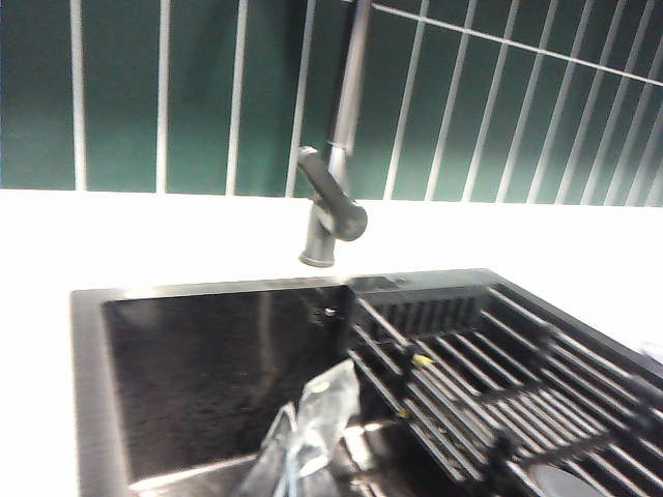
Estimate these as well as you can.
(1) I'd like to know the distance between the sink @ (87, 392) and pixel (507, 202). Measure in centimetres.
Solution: 69.1 cm
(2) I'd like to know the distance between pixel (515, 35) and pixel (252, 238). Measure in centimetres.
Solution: 47.3 cm
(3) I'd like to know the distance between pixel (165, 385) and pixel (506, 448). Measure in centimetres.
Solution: 30.6 cm
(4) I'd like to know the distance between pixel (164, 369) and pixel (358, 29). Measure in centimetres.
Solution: 38.3 cm
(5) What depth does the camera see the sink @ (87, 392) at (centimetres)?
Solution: 29.0 cm
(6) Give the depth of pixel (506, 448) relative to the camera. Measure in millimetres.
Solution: 327 mm
